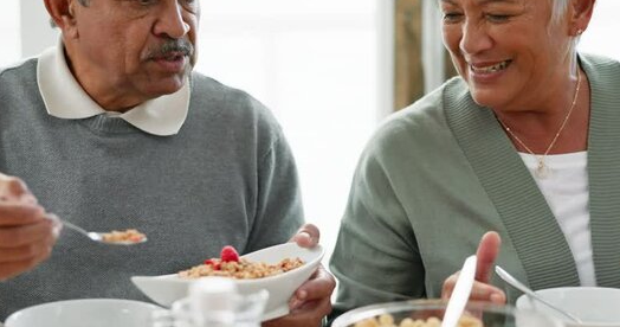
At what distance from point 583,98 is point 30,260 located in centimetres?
111

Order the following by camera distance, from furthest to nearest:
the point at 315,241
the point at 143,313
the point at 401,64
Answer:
the point at 401,64, the point at 315,241, the point at 143,313

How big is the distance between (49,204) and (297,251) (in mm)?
485

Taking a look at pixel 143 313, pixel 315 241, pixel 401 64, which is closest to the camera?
pixel 143 313

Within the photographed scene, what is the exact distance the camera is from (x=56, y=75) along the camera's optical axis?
2.03 meters

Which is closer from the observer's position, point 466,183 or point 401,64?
point 466,183

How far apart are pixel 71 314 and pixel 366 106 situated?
6.72 ft

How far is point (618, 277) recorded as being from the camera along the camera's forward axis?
1.88 metres

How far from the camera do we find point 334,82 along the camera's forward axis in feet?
11.4

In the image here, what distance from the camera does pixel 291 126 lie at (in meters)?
3.54

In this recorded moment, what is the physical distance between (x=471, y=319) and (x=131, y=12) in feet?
3.03

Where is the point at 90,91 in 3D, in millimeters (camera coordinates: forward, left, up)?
(2026, 398, 130)

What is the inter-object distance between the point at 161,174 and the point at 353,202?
13.8 inches

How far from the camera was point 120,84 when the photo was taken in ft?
6.47

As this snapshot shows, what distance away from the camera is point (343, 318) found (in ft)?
4.14

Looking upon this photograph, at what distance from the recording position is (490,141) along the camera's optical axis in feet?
6.48

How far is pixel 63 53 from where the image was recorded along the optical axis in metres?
2.06

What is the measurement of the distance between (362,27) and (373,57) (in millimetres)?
97

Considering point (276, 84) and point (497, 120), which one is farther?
point (276, 84)

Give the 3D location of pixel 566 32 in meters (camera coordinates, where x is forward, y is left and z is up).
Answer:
(1.96, -0.46, 0.23)

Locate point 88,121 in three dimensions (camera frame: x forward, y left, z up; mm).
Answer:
(1987, 395, 75)

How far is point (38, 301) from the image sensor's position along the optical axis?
1910 mm

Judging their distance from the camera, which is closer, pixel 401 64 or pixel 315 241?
pixel 315 241
